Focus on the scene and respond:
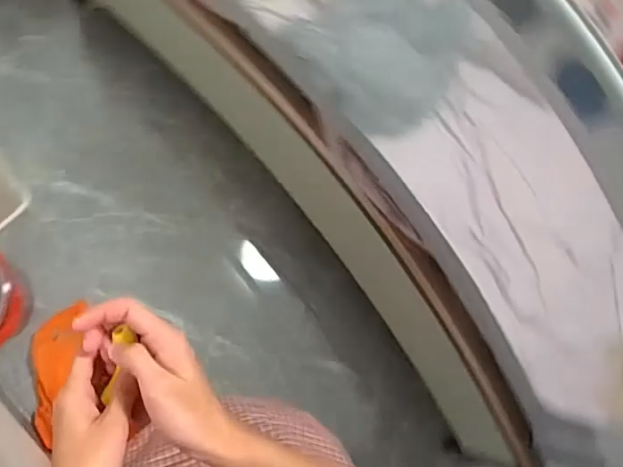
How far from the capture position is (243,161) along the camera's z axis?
1.46 m

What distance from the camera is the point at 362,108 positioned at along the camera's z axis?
1.01m

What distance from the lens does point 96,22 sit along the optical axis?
1513mm

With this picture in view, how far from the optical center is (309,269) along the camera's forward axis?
1476 millimetres

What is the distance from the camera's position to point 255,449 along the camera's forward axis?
0.35 m

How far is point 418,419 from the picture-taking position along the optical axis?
5.095 ft

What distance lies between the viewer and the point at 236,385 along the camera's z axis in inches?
52.64

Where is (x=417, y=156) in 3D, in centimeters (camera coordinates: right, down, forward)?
(21.0, -15.0, 103.9)

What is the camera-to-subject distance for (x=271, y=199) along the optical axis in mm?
1468

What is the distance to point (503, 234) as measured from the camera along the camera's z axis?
1.08 meters

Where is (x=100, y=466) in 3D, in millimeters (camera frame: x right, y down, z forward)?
(-138, 157, 326)

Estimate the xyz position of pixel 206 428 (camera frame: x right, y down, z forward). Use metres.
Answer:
(-0.066, 0.127, 0.341)
